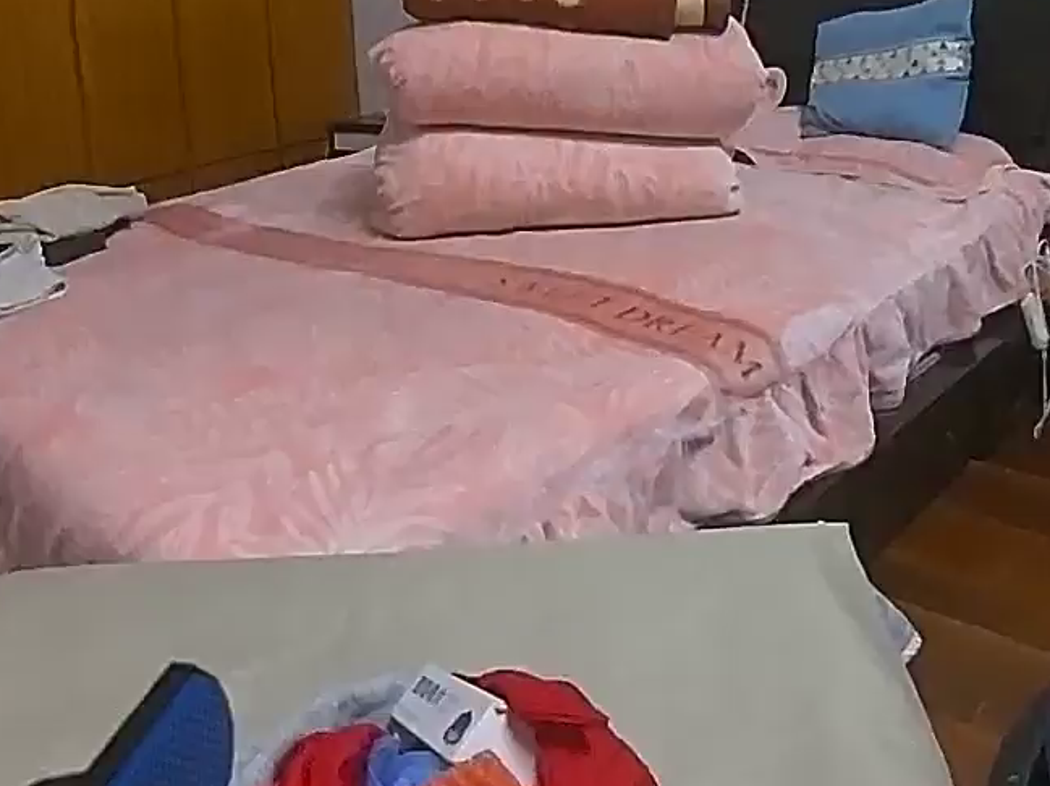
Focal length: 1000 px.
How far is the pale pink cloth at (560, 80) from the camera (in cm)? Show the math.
Actual size ≈ 61.0 cm
Edges: (382, 80), (762, 82)
Apparent size = sqrt((762 - 382)^2 + (82 - 80)^2) = 380 px
Distance from the camera = focal length * actual size / apparent size = 1000 * 61.0 / 380 = 160.5 cm
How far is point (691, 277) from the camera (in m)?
1.362
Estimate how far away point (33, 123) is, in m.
2.719
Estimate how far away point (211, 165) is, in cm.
331.4
